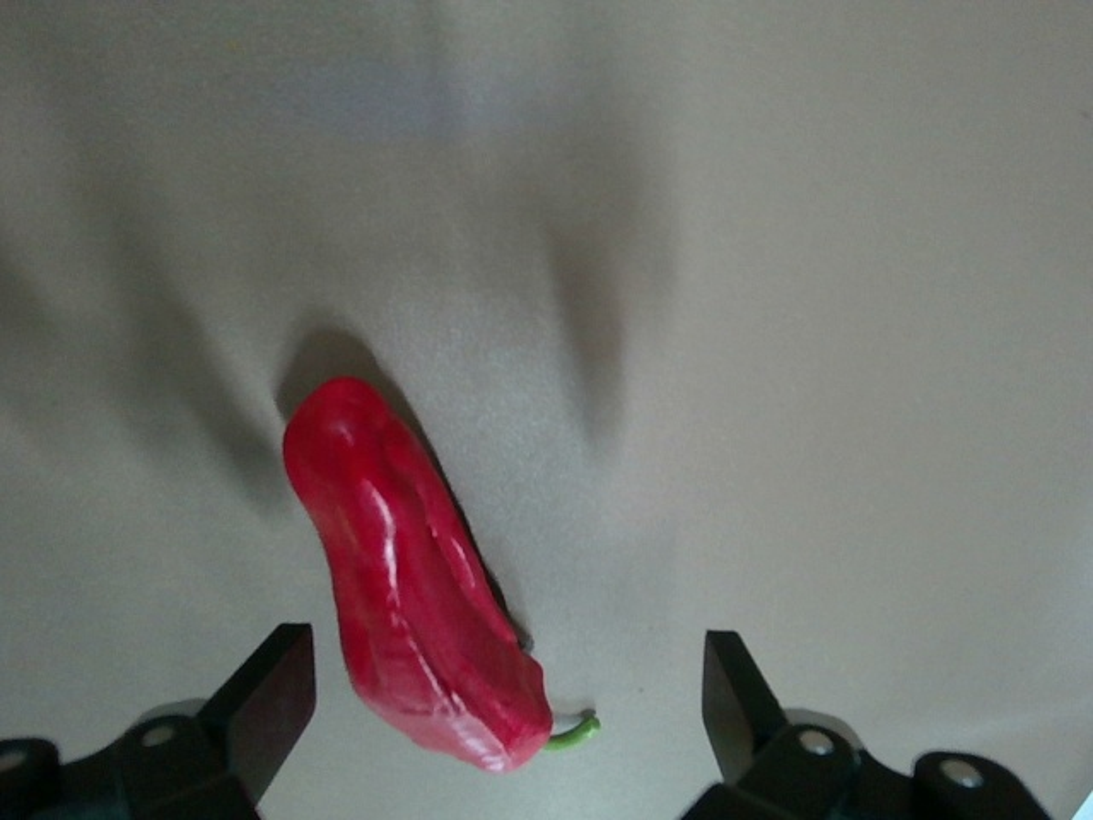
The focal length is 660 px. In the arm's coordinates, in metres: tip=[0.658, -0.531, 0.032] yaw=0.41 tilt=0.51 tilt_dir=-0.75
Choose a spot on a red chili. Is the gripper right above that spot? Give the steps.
Red chili: pixel (434, 658)
Where the gripper would land: (495, 596)
Gap right in the image: about -0.018 m
Gap up in the image: about 0.004 m
Image right, in the arm's axes = (cos(yaw), sin(yaw)) = (cos(0.41), sin(0.41)) = (0.917, 0.399)
Image up, in the arm's axes = (-sin(yaw), cos(yaw)) = (-0.399, 0.917)
Move = gap right * image right + gap up * image up = -0.018 * (0.917, 0.399) + 0.004 * (-0.399, 0.917) = (-0.018, -0.004) m
Target = tip + move = (0.658, -0.531) + (-0.018, -0.004) = (0.640, -0.535) m
Distance to move = sqrt((-0.018)^2 + (-0.004)^2) = 0.018 m
Lined up (within 0.02 m)? 0.018 < 0.02, so yes
